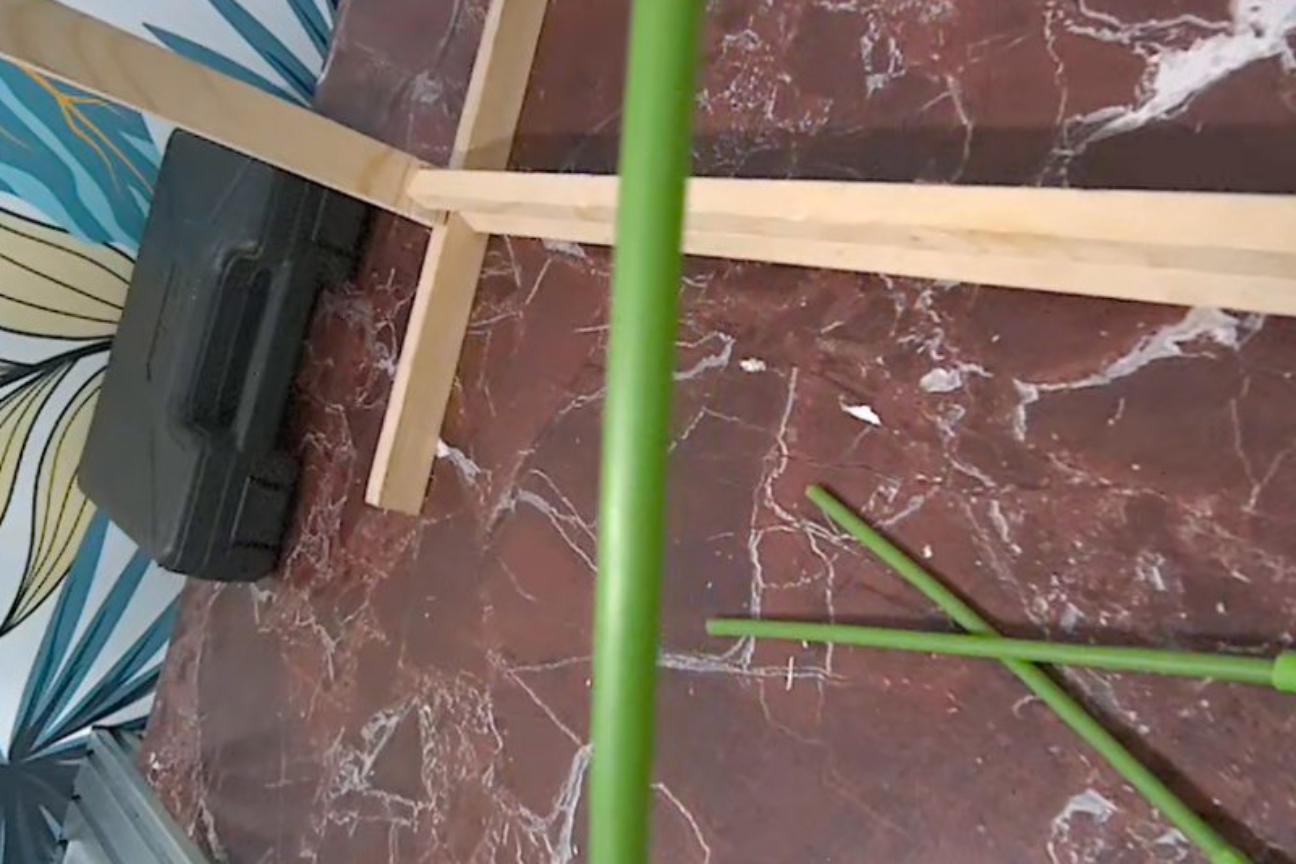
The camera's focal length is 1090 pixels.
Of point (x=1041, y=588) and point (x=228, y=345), point (x=228, y=345) is higher.
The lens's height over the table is 28.7 cm.
